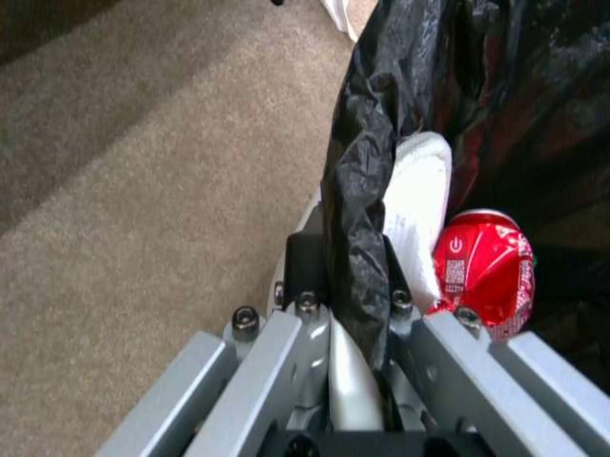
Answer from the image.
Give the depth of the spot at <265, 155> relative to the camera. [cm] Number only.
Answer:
42.3
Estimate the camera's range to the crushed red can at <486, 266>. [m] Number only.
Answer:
0.197
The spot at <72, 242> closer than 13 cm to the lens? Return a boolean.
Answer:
False
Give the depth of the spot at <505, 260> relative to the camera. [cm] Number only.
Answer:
19.2
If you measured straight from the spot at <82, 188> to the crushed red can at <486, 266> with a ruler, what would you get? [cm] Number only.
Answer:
38.5
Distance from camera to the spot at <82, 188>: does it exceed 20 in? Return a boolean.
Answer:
False
